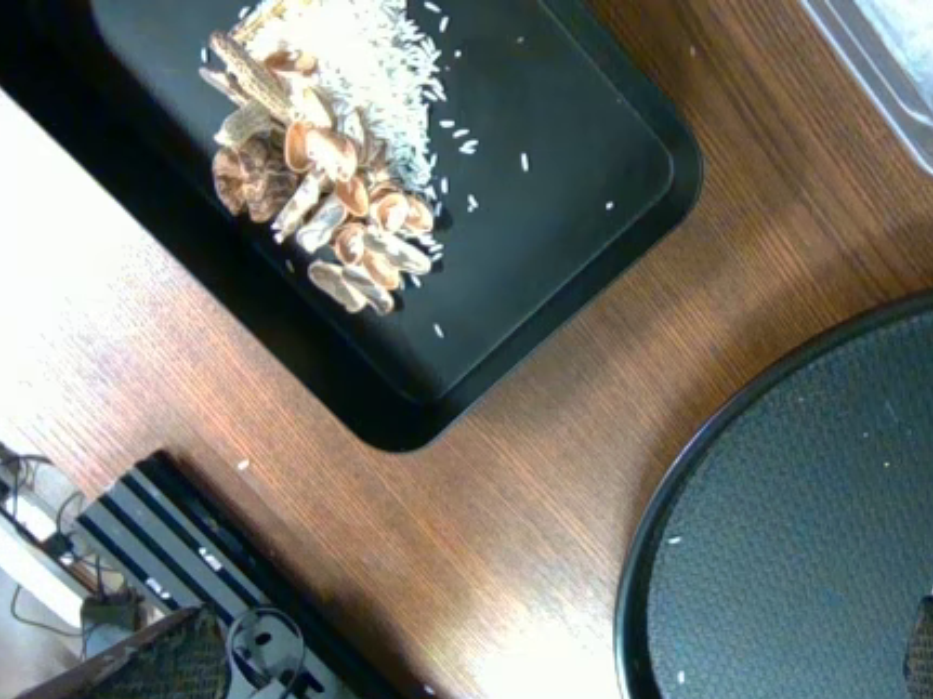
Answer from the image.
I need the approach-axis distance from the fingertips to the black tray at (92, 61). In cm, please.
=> Roughly 27.0 centimeters
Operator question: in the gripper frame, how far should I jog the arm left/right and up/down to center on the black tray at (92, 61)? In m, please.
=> Left: 0.213 meters, then up: 0.068 meters
